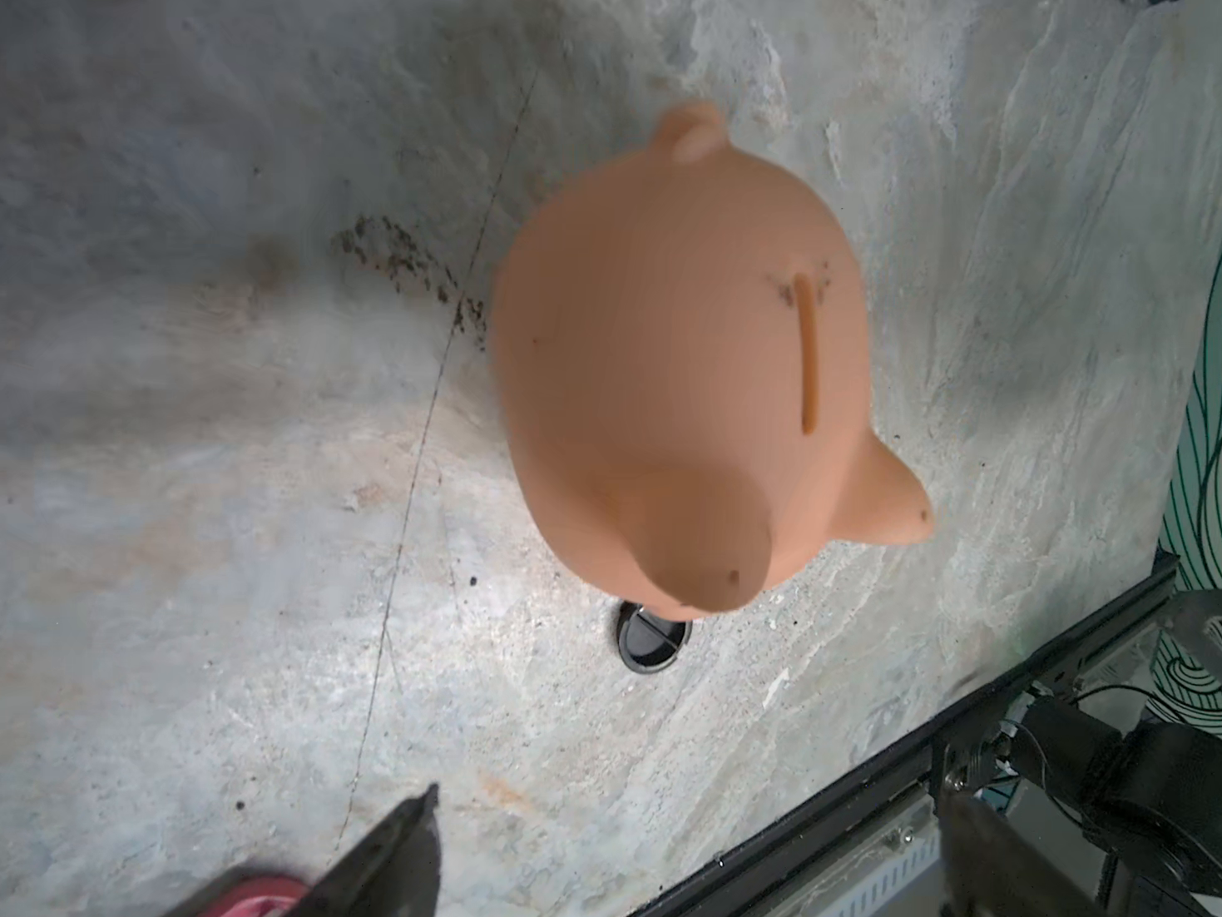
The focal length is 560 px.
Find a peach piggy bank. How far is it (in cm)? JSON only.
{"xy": [679, 339], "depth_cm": 11.5}
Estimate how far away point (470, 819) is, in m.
0.21
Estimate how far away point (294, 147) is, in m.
0.14
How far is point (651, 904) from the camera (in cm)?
28.2
